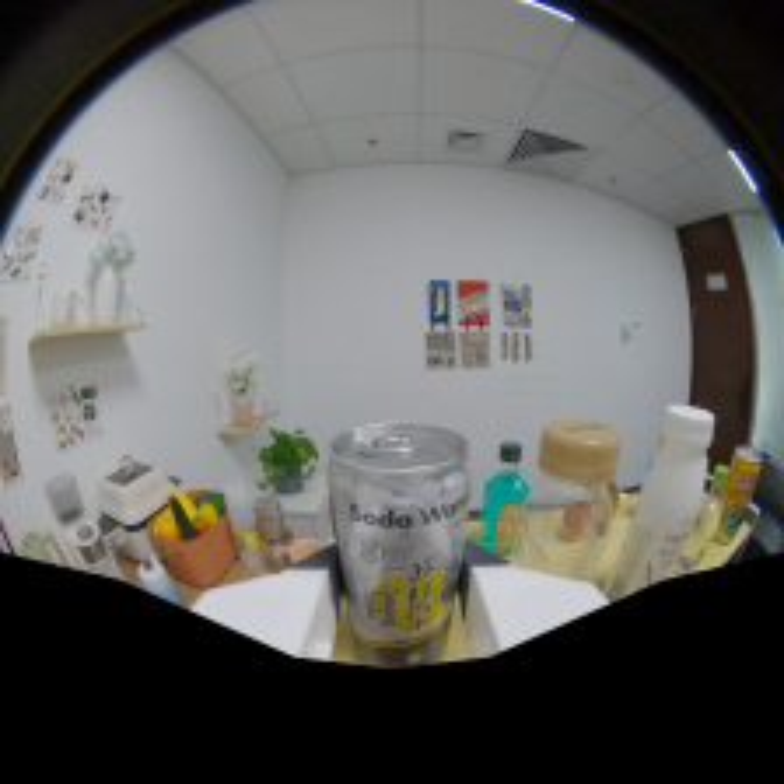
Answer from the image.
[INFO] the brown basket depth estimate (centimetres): 48.1
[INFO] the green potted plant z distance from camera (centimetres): 126.2
